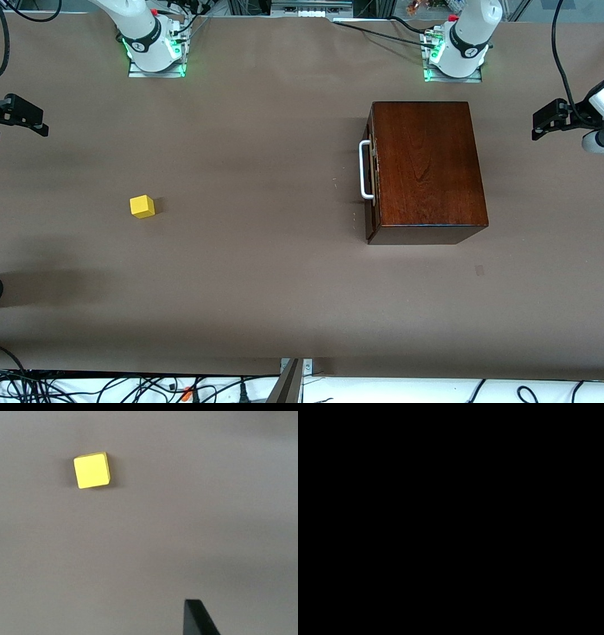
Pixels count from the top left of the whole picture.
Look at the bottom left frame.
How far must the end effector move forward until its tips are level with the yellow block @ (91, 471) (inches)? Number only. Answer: 14.7
